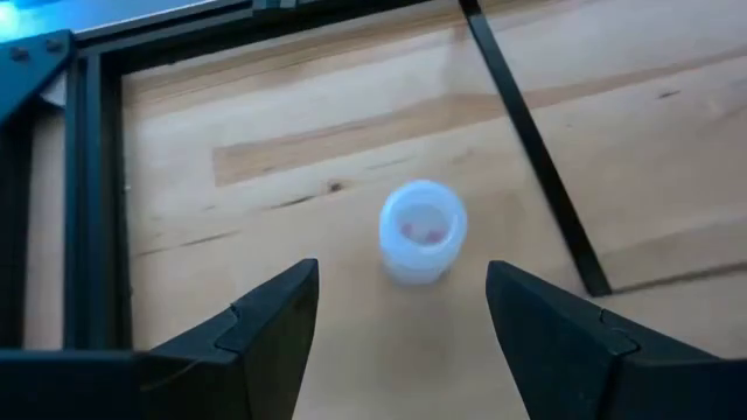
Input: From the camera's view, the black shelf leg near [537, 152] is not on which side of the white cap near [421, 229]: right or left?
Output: left
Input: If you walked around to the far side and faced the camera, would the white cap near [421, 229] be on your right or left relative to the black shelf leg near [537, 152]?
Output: right
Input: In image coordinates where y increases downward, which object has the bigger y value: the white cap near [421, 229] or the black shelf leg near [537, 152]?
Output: the white cap
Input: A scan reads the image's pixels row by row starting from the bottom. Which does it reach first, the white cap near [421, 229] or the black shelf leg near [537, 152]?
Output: the white cap
